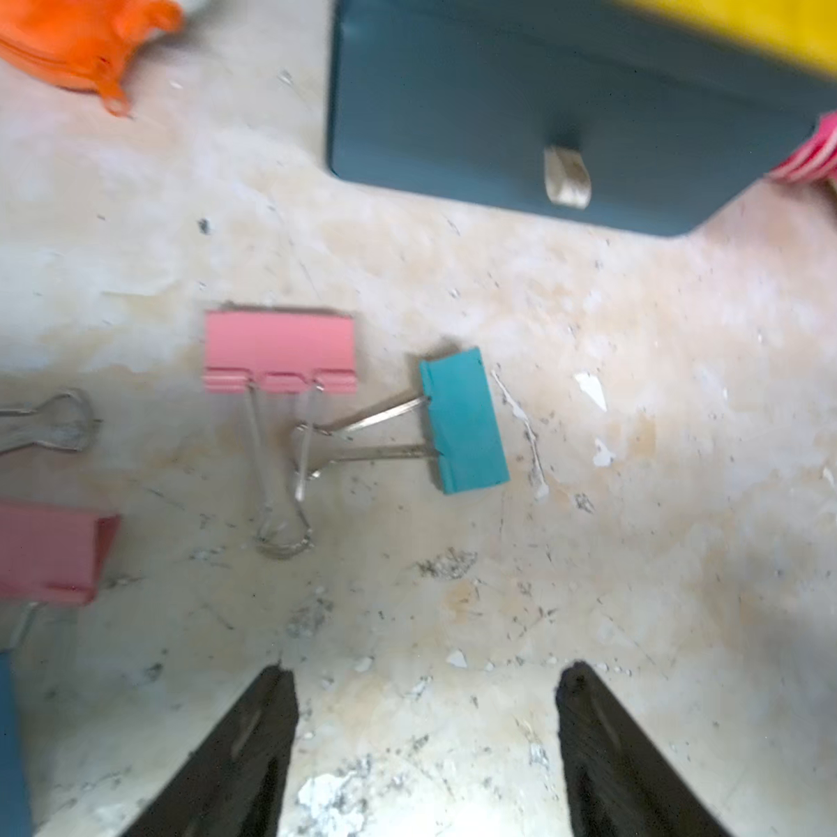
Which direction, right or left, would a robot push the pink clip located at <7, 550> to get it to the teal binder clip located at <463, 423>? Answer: right
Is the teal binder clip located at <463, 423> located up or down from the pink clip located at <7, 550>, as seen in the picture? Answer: up
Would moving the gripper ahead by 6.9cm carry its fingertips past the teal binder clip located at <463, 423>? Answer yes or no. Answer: no
